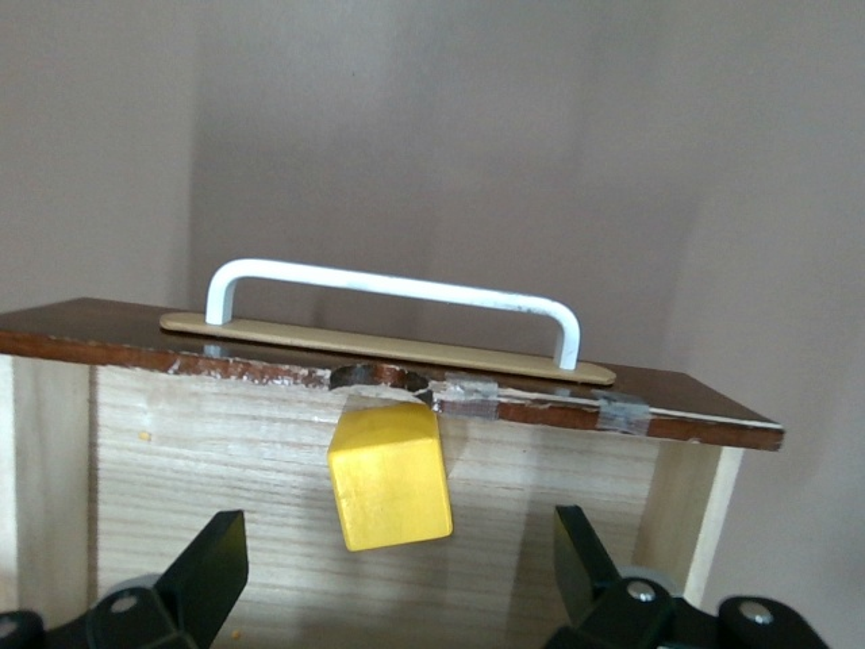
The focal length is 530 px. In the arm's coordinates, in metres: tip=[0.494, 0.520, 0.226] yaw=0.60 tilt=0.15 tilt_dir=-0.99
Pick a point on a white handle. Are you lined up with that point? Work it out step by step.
White handle: pixel (262, 269)
Going straight down, the gripper lands at: (409, 423)
Gap right in the picture ≈ -0.061 m
Gap up in the picture ≈ 0.067 m
Picture right, in the arm's axes = (cos(yaw), sin(yaw)) = (cos(0.60), sin(0.60)) = (0.825, 0.565)
Picture up, in the arm's axes = (-sin(yaw), cos(yaw)) = (-0.565, 0.825)
Move = gap right × picture right + gap up × picture up = -0.061 × (0.825, 0.565) + 0.067 × (-0.565, 0.825) = (-0.088, 0.021) m
Target = tip + move = (0.494, 0.520) + (-0.088, 0.021) = (0.406, 0.541) m
Distance to move = √((-0.088)² + 0.021²) = 0.090 m
Lined up (within 0.02 m)? 0.090 ≥ 0.02, so no
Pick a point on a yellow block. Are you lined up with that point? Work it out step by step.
Yellow block: pixel (385, 460)
Going straight down, the gripper lands at: (409, 423)
Gap right in the picture ≈ -0.011 m
Gap up in the picture ≈ -0.012 m
Picture right, in the arm's axes = (cos(yaw), sin(yaw)) = (cos(0.60), sin(0.60)) = (0.825, 0.565)
Picture up, in the arm's axes = (-sin(yaw), cos(yaw)) = (-0.565, 0.825)
Move = gap right × picture right + gap up × picture up = -0.011 × (0.825, 0.565) + (-0.012) × (-0.565, 0.825) = (-0.002, -0.016) m
Target = tip + move = (0.494, 0.520) + (-0.002, -0.016) = (0.492, 0.504) m
Distance to move = √((-0.002)² + (-0.016)²) = 0.016 m
Lined up (within 0.02 m)? 0.016 < 0.02, so yes
